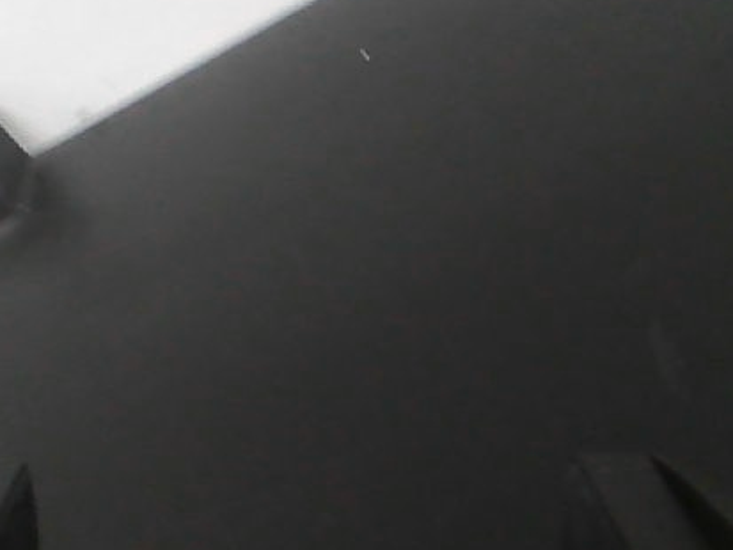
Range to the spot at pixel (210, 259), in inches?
The camera is 19 in from the spot at pixel (210, 259).
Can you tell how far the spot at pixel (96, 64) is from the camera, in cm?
About 65 cm from the camera.
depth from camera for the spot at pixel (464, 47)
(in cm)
Close to 51 cm.
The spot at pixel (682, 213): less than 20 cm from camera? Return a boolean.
false
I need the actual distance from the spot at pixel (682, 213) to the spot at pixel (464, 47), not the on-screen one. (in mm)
approx 201 mm
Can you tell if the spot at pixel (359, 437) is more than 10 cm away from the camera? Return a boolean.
true
